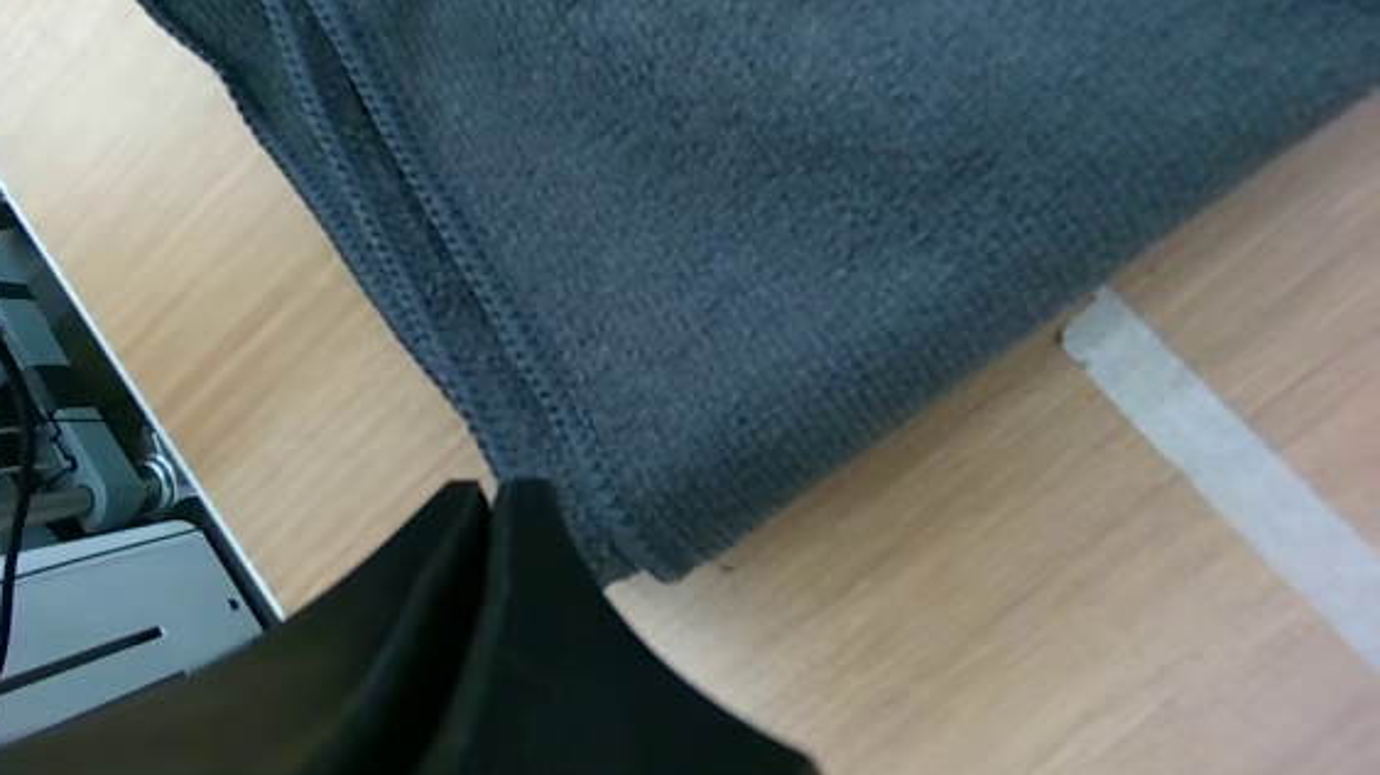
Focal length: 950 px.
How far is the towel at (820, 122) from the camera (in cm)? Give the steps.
Real span ≈ 17.3 cm
Opposite edges: (246, 122), (1322, 122)
Apparent span = 1322 − 246 = 1076 px
Depth = focal length × real span ÷ apparent span = 950 × 17.3 ÷ 1076 = 15.3 cm
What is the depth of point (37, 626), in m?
0.640
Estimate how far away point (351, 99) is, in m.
0.162
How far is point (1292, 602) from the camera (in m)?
0.138
